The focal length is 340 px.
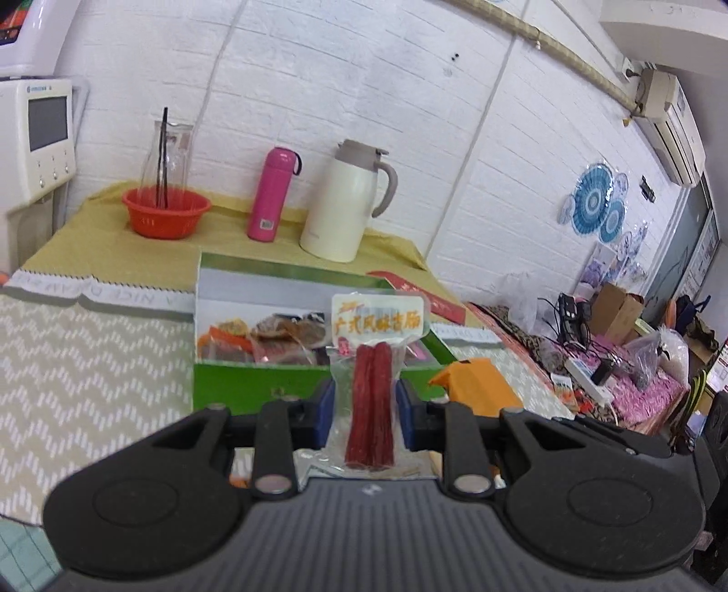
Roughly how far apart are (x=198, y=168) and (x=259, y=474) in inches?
28.84

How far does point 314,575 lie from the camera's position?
0.038m

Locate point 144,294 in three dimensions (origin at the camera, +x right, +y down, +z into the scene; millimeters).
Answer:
(-301, -11, 367)

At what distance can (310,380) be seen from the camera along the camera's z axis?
0.279 m

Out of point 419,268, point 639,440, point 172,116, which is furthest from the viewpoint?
point 419,268

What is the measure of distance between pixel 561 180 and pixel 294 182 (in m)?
0.898

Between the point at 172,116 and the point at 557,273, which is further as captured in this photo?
the point at 557,273

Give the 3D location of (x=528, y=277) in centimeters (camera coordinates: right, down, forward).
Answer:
(55.5, -9.2, 114.2)

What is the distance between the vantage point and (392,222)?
2.836 feet

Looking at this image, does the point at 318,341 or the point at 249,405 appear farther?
the point at 318,341

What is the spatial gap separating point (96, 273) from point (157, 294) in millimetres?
111

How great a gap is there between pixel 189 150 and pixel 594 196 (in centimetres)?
138.8

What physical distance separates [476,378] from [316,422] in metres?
0.153

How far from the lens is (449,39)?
0.643m

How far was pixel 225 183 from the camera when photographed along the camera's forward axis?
656mm

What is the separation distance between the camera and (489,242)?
3.351 ft

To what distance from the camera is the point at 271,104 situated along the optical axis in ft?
1.981

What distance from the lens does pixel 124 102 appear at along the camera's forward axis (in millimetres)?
463

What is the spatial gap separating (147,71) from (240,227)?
16.69 inches

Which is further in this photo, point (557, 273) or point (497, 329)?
point (557, 273)

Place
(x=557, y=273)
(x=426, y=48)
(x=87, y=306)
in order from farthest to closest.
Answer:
(x=557, y=273), (x=426, y=48), (x=87, y=306)

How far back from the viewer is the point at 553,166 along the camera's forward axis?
0.960 m

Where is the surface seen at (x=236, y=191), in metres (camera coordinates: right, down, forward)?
(-0.306, -0.245, 0.675)
